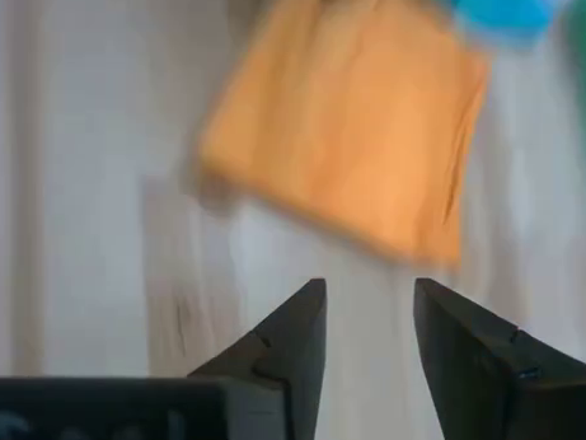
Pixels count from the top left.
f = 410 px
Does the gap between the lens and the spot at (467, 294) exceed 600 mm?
No
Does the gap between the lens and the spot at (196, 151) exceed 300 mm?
No
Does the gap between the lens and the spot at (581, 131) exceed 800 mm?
No
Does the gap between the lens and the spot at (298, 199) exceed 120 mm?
Yes
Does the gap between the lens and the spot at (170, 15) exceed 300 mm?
No
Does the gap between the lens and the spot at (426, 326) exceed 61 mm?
Yes
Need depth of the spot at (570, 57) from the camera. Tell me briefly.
The distance from the camera to the spot at (570, 57) is 360 mm.
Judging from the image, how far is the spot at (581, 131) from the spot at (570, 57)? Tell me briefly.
The real-world distance between the spot at (581, 131) and the spot at (570, 57) is approximately 70 mm.
